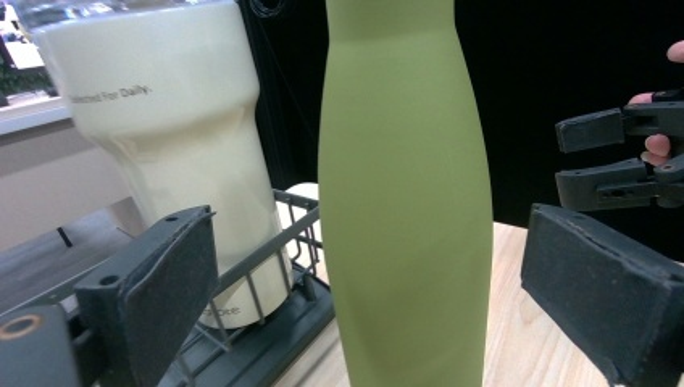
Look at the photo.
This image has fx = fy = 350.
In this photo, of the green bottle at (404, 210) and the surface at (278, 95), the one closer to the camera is the green bottle at (404, 210).
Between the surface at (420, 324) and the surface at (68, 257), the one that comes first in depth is the surface at (420, 324).
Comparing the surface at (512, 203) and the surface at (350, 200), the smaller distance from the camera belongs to the surface at (350, 200).
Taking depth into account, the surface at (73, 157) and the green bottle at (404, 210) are 59.6 inches apart.
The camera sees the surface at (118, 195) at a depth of 55.3 inches.
